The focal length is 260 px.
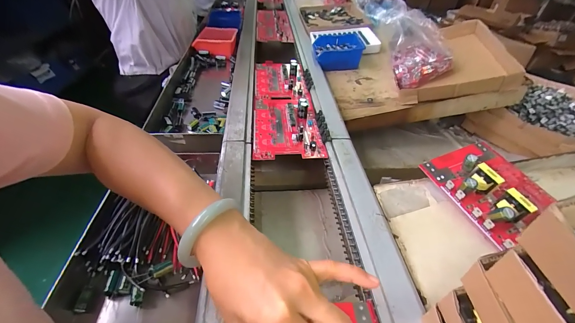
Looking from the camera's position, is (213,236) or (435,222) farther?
(435,222)

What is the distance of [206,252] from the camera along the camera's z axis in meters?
0.219

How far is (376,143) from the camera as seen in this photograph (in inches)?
25.35

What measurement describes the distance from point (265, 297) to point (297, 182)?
1.392 feet

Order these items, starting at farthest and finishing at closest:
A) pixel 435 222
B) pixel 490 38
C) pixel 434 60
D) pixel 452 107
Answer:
1. pixel 490 38
2. pixel 434 60
3. pixel 452 107
4. pixel 435 222

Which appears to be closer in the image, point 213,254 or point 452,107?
point 213,254

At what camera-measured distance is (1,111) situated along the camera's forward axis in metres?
0.205

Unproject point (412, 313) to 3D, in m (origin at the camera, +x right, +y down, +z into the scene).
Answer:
(0.124, 0.150, 0.262)

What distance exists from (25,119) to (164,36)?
0.797 m

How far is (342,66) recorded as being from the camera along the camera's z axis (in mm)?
747

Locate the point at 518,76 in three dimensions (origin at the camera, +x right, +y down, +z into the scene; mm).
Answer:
(448, -165, 513)

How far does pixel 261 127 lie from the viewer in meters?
0.518

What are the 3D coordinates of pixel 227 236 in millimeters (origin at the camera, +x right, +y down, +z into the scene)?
(-50, 62, 222)

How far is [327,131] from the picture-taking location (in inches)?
19.01

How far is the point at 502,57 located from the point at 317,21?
25.68 inches

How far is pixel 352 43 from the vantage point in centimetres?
76.9

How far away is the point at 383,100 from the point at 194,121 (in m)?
0.435

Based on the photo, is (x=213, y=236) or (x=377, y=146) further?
(x=377, y=146)

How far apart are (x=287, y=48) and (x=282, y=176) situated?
56.5 cm

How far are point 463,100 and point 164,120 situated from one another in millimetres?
643

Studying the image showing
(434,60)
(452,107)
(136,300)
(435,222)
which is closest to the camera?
(136,300)

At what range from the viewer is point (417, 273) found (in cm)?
31.5

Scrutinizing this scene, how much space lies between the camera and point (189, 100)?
26.39 inches
